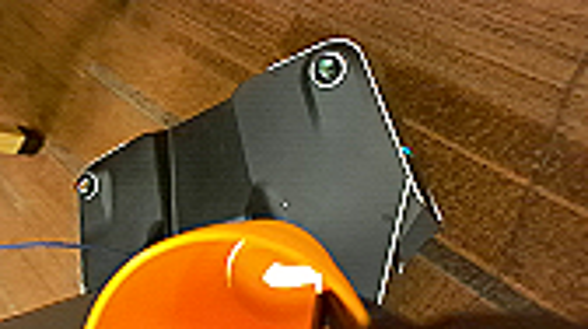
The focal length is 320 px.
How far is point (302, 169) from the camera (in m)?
0.487
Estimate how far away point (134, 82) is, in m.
0.997
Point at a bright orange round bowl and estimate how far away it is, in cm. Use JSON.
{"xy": [218, 274], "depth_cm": 15.1}
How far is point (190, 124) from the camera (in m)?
0.618
